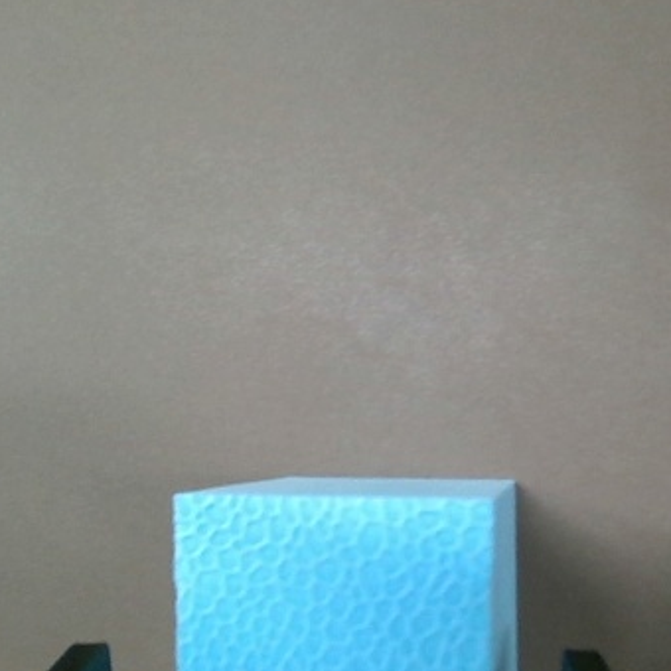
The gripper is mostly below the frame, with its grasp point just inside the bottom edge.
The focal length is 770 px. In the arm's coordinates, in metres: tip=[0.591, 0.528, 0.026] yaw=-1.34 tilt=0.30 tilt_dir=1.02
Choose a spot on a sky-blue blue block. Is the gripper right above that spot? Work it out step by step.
Sky-blue blue block: pixel (346, 606)
Going straight down, the gripper lands at: (343, 665)
Gap right in the image ≈ 0.009 m
Gap up in the image ≈ 0.018 m
Image right, in the arm's axes = (cos(yaw), sin(yaw)) = (cos(-1.34), sin(-1.34)) = (0.229, -0.973)
Image up, in the arm's axes = (-sin(yaw), cos(yaw)) = (0.973, 0.229)
Move = gap right * image right + gap up * image up = 0.009 * (0.229, -0.973) + 0.018 * (0.973, 0.229) = (0.020, -0.005) m
Target = tip + move = (0.591, 0.528) + (0.020, -0.005) = (0.611, 0.523) m
Distance to move = sqrt(0.020^2 + (-0.005)^2) = 0.021 m
Lined up (within 0.02 m)? 0.021 >= 0.02, so no
